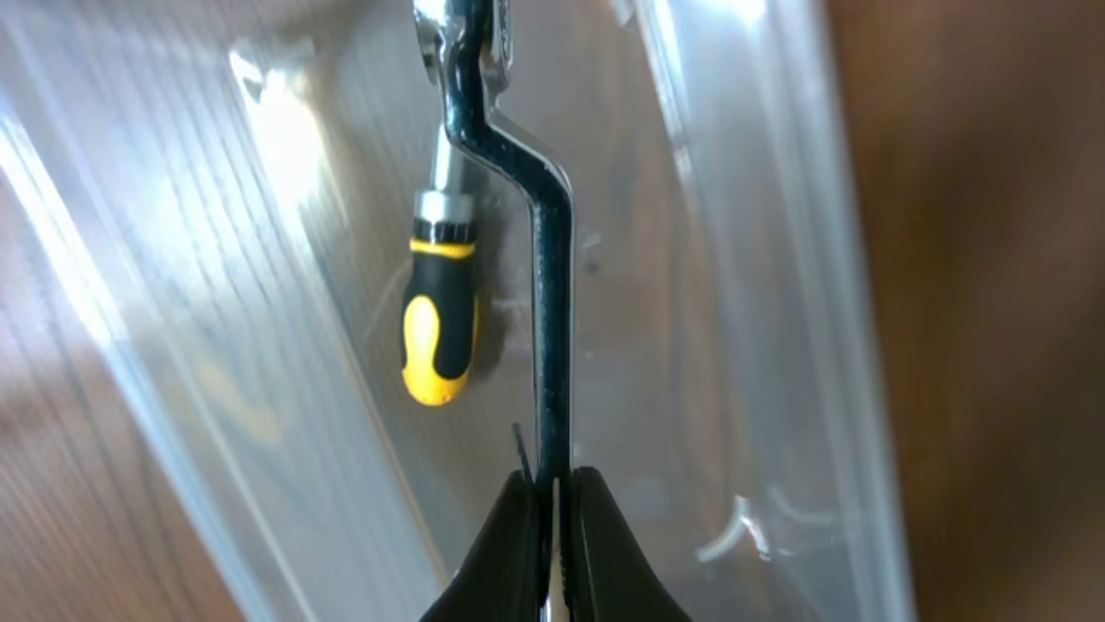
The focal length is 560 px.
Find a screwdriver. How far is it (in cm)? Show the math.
Position in the image: (439, 296)
Endpoints: (414, 264), (474, 268)
Size in pixels = sqrt((474 - 414)^2 + (268 - 264)^2) = 60 px
Physical size: about 2.3 cm
Depth = focal length * physical size / size in pixels = 560 * 2.3 / 60 = 21.5 cm
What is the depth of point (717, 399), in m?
0.254
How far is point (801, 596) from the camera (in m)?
0.285
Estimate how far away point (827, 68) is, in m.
0.216
